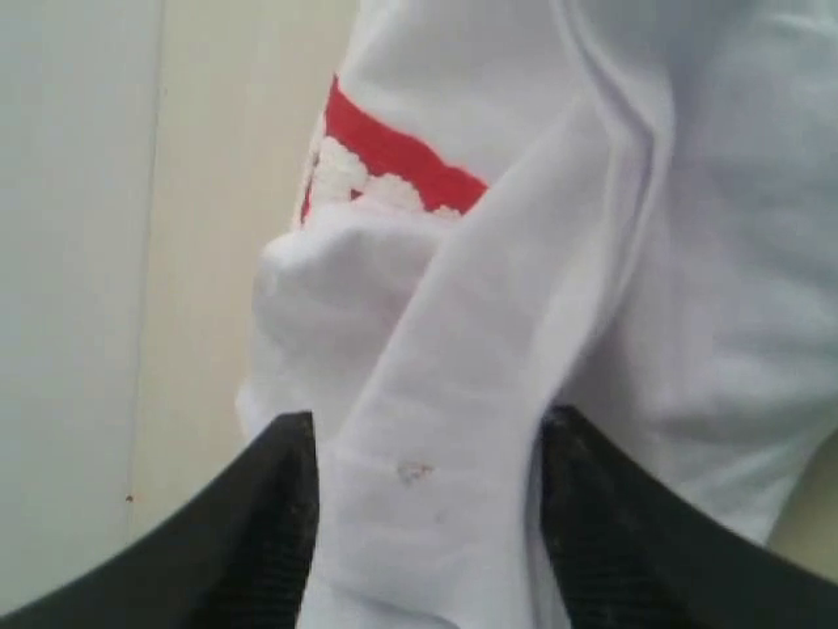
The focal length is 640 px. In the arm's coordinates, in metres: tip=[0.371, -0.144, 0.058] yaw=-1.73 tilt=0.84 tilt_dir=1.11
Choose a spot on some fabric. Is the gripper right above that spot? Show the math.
Fabric: pixel (635, 269)
Where the gripper would land: (528, 418)
Offset right in the picture ≈ 0.018 m
Offset up in the picture ≈ 0.033 m
Picture right, in the arm's axes = (cos(yaw), sin(yaw)) = (cos(-1.73), sin(-1.73)) = (-0.159, -0.987)
Picture up, in the arm's axes = (-sin(yaw), cos(yaw)) = (0.987, -0.159)
Move = offset right * picture right + offset up * picture up = 0.018 * (-0.159, -0.987) + 0.033 * (0.987, -0.159) = (0.030, -0.023) m
Target = tip + move = (0.371, -0.144) + (0.030, -0.023) = (0.401, -0.167) m
Length of the move = sqrt(0.030^2 + (-0.023)^2) = 0.038 m
Lined up (within 0.02 m)? 0.038 >= 0.02, so no
